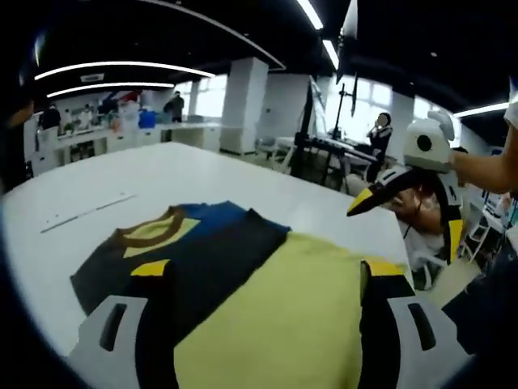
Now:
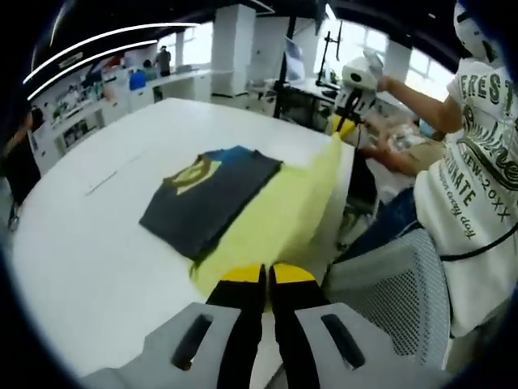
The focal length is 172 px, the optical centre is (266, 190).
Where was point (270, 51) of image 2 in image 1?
[280, 109]
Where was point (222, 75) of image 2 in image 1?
[232, 131]
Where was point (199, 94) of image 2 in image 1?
[207, 146]
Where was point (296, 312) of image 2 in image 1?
on the gripper
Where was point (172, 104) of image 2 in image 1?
[176, 147]
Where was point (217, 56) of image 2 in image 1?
[228, 110]
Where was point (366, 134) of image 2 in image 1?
hidden
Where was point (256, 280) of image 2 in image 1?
on the gripper
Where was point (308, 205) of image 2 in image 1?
moved
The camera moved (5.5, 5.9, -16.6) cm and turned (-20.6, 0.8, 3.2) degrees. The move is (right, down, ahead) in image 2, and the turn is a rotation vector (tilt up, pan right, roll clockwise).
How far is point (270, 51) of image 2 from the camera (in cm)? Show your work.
Same point in image 1: (280, 109)
Lens distortion: too large to triangulate
Depth by eye ≈ 346.8 cm
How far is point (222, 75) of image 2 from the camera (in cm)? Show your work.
Same point in image 1: (232, 131)
Lens distortion: too large to triangulate
Depth by eye ≈ 330.6 cm
